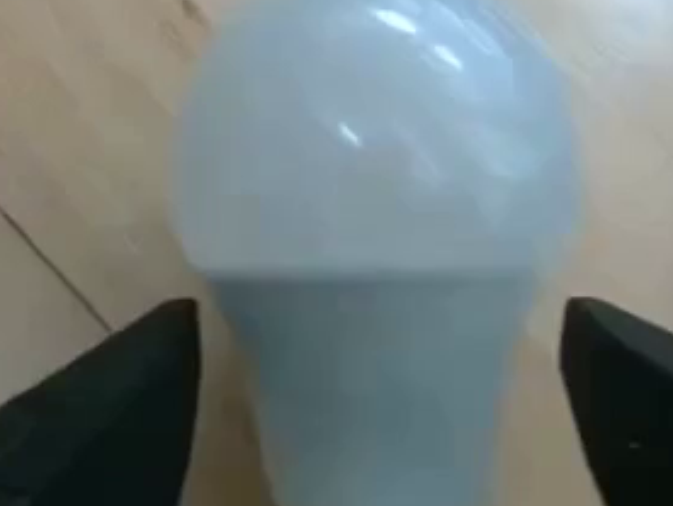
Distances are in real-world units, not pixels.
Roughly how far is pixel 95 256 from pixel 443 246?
70mm

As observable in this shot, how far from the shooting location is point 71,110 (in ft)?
0.467

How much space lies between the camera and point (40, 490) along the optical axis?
6.0 centimetres

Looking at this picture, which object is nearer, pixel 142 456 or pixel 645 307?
pixel 142 456

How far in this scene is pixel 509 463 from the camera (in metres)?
0.131

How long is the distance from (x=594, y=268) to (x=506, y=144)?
0.192 feet

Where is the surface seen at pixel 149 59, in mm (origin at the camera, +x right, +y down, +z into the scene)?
(-35, -36, 147)

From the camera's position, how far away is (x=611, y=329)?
0.094 meters

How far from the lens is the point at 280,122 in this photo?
3.62 inches

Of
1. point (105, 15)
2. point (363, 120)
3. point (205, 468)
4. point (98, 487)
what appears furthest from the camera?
point (105, 15)

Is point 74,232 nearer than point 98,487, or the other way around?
point 98,487

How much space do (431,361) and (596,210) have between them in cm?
6.6

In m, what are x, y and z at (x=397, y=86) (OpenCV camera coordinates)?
(0.007, -0.020, 0.093)

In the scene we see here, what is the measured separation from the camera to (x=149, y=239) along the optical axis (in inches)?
5.38

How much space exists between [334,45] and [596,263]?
0.073 meters

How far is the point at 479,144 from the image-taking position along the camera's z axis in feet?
0.300

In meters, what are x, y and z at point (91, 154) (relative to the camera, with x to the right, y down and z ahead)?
(-0.044, -0.018, 0.140)

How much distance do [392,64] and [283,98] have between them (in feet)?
0.045

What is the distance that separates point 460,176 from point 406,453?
35 millimetres

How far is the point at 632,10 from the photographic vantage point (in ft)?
0.526

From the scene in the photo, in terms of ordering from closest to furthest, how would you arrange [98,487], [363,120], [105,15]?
[98,487] → [363,120] → [105,15]

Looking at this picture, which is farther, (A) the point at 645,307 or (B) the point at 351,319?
(A) the point at 645,307

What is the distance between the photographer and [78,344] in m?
0.130
